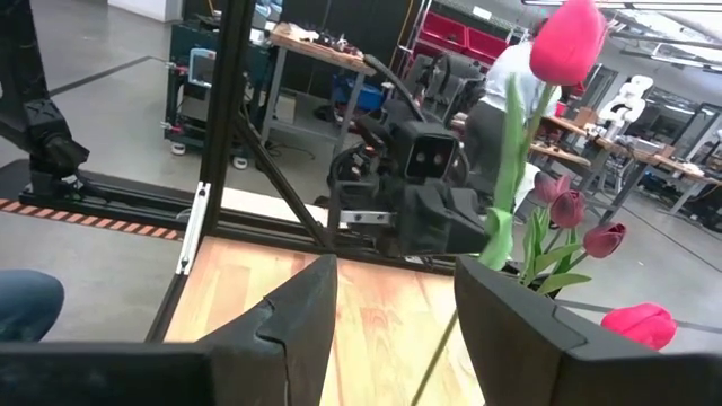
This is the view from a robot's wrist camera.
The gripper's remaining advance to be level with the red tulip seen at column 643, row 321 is 0.12 m.
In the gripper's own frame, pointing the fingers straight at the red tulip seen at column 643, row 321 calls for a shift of 0.19 m to the right and 0.11 m down.
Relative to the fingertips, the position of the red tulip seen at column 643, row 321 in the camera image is lower.
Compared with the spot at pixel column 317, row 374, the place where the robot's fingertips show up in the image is higher.
